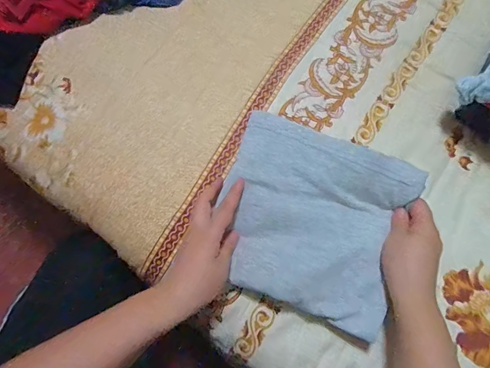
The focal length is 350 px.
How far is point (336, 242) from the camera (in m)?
0.39
